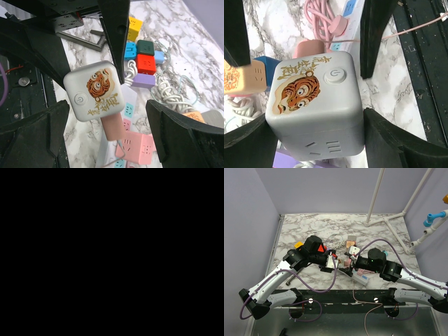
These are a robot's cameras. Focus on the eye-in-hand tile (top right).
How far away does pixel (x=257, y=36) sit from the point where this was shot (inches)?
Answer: approx. 19.0 inches
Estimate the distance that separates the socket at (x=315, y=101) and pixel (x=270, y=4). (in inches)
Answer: approx. 17.8 inches
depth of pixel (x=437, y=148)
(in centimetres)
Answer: approx. 7.4 centimetres
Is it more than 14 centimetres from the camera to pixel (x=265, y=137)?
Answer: no
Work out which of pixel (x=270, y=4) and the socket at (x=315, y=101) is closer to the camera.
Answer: the socket at (x=315, y=101)
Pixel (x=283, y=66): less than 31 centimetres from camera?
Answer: yes
